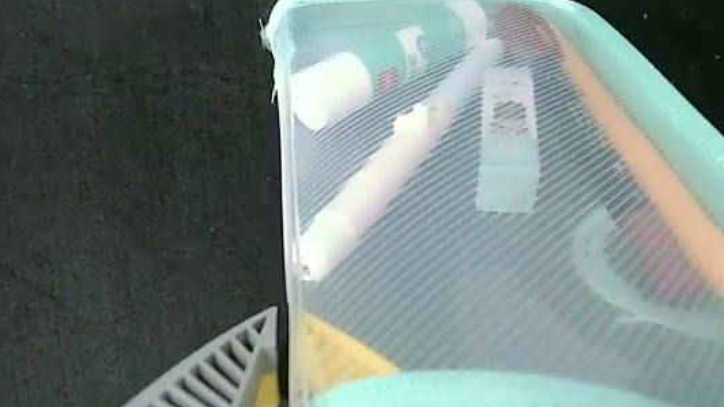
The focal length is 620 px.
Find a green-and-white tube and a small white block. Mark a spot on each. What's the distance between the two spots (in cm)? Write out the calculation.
Green-and-white tube: at (400, 53), depth ≈ 24.3 cm
Small white block: at (505, 135), depth ≈ 23.0 cm
Offset in the image plane ≈ 5.0 cm
Depth offset = 24.3 − 23.0 = 1.3 cm
Distance = √(offset in the image plane² + depth offset²) = √(5.0² + 1.3²) = 5.2 cm
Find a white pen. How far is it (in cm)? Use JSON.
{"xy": [373, 183], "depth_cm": 22.1}
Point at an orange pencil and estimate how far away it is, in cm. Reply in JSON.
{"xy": [652, 183], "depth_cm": 20.0}
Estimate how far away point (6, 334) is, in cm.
28.6
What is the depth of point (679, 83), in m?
0.25
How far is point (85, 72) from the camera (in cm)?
26.9
